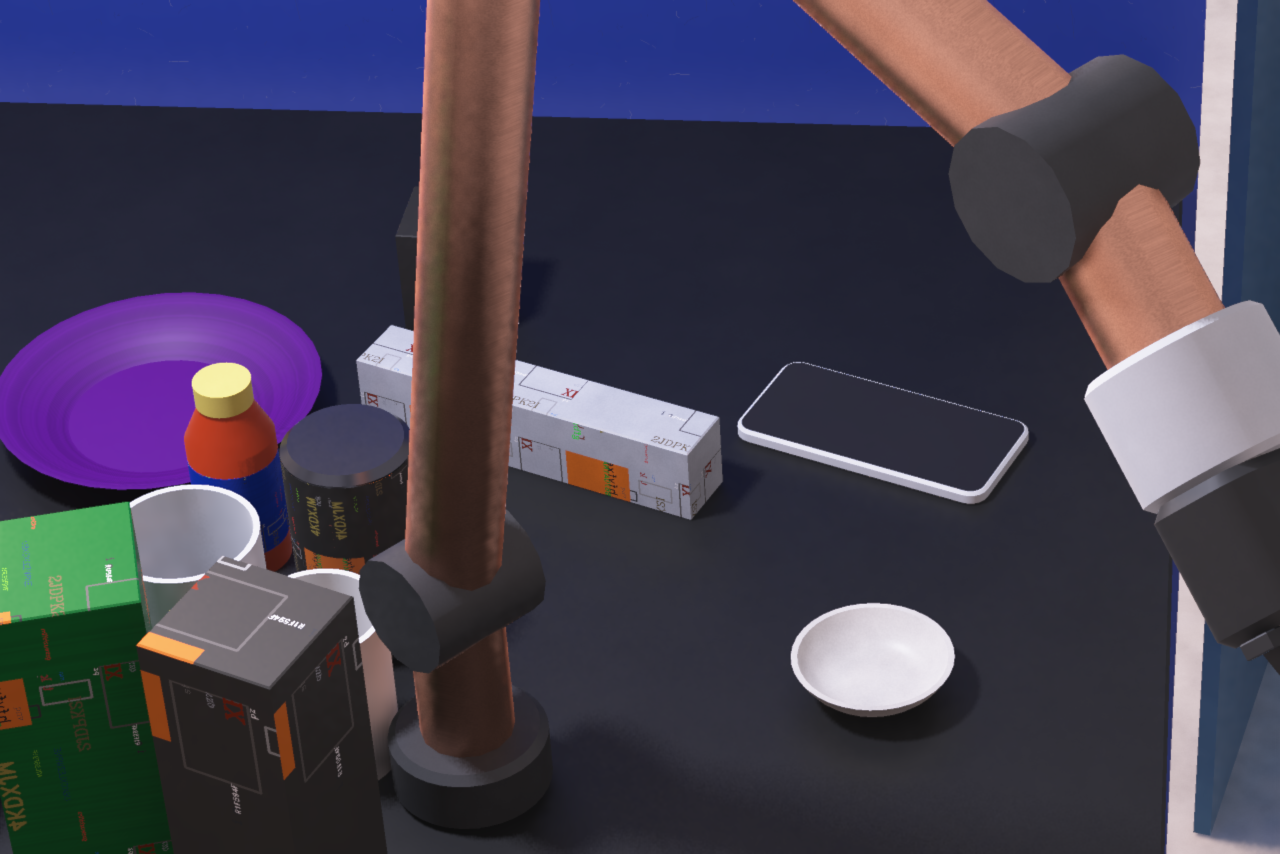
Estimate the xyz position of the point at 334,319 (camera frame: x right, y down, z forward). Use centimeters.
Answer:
(-17.5, -6.2, 206.7)

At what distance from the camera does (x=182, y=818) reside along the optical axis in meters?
1.578

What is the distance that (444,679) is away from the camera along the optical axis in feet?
5.520

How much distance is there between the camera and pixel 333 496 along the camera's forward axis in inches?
68.96

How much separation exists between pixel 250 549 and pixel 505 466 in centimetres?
17.2

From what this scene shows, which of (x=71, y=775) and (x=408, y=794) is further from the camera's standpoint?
(x=408, y=794)

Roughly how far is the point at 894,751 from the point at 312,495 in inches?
12.18

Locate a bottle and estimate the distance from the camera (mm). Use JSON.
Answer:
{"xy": [239, 452], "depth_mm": 1835}

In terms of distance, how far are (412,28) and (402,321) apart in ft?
0.884

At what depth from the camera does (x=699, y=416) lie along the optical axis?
74.80 inches

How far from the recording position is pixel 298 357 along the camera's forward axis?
6.581 feet

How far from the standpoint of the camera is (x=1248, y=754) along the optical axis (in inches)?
116.72

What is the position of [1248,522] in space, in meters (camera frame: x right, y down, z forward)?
(0.202, 0.032, 1.193)

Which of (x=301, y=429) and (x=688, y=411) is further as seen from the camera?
(x=688, y=411)

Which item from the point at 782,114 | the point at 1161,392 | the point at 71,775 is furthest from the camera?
the point at 782,114

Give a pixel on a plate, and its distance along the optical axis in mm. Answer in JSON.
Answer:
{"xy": [137, 388], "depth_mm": 2016}

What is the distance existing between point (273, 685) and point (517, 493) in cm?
44.5

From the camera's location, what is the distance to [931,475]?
6.259ft

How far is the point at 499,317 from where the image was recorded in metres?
1.531
